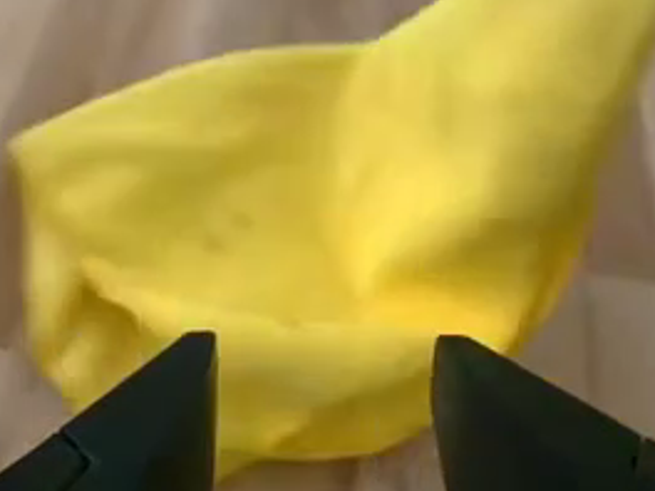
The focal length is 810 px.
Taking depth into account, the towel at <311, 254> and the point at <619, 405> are 13.4 centimeters apart.
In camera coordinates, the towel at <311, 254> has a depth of 32.0 centimeters.
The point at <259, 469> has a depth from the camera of 28.7 centimeters.
